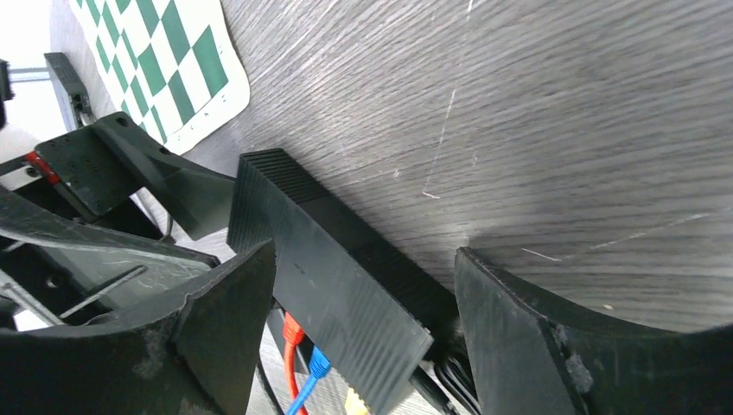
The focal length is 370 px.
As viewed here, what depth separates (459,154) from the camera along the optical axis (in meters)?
0.137

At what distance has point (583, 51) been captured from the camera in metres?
0.099

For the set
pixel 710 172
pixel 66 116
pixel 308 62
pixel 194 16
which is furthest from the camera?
pixel 66 116

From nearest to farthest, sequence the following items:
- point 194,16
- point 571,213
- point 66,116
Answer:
point 571,213 < point 194,16 < point 66,116

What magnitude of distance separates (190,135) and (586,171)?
0.302 m

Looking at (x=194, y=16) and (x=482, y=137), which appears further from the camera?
(x=194, y=16)

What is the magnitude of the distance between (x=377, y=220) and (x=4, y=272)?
17.0 cm

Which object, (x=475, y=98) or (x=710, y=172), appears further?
(x=475, y=98)

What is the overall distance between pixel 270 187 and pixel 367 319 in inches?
3.24

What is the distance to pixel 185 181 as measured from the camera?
9.50 inches

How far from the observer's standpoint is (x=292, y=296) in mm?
199

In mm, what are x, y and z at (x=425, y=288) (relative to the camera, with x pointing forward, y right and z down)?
(161, 24, 34)

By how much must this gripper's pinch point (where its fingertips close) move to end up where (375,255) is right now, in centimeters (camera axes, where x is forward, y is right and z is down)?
(1.9, 0.6, 0.4)

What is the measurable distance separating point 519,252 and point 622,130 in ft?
0.171

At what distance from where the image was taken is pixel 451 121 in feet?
0.444

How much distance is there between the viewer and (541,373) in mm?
72

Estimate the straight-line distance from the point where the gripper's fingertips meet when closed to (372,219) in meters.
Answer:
0.037

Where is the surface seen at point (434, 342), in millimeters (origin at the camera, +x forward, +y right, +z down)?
(146, 26, 52)

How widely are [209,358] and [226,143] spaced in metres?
0.213

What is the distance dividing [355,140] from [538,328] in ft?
0.400

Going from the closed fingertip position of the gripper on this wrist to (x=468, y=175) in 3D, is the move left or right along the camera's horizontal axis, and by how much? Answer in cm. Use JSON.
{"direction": "right", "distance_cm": 4.0}

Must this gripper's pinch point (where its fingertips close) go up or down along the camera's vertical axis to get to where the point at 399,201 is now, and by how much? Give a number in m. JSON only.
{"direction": "up", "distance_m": 0.020}

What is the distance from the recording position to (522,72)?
0.368 feet

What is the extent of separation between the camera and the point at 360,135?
171mm

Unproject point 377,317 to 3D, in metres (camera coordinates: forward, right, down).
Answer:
(0.160, 0.004, 0.046)

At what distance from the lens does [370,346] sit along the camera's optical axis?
0.166 metres

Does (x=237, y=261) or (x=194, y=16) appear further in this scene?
(x=194, y=16)
